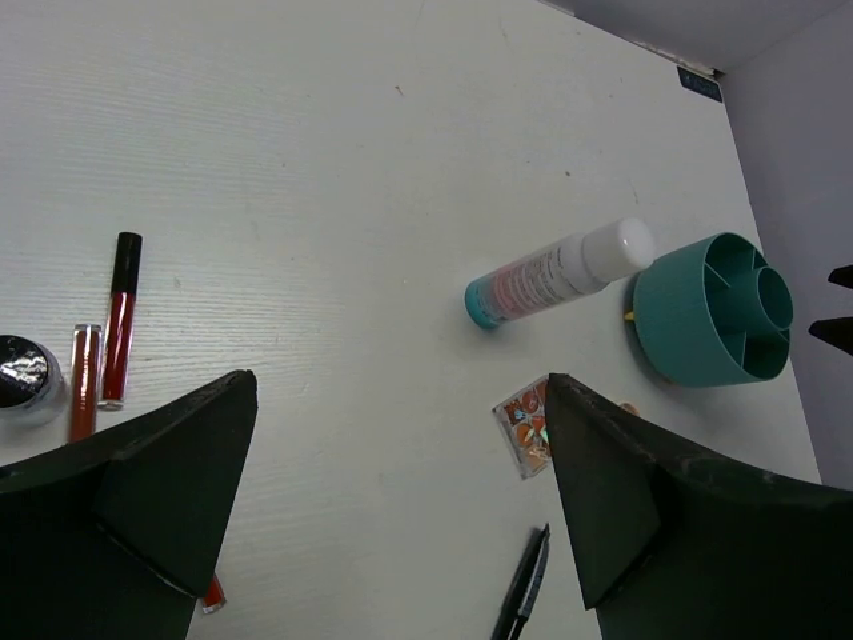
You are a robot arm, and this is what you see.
[request] For someone standing across from the camera and looking straight back at it, is the white bottle at (x=569, y=270) to the left or right of the red lip gloss tube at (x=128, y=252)?
[reply] left
[request] To keep a tool well away from the white bottle at (x=569, y=270), on which side of the red lip gloss tube should it wait, left or right in the image?
[reply] left
